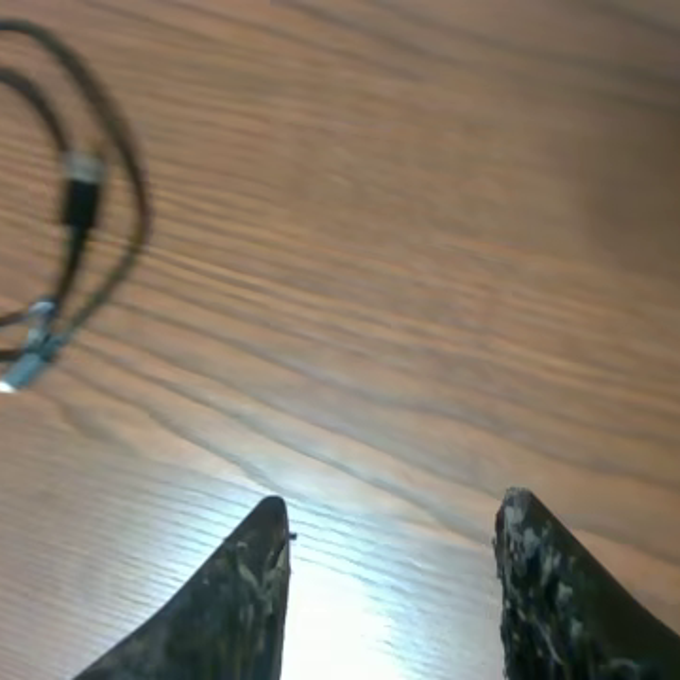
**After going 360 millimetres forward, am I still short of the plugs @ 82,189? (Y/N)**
N.

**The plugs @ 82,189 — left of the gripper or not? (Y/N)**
Y.

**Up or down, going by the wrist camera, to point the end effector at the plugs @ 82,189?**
Direction: up.

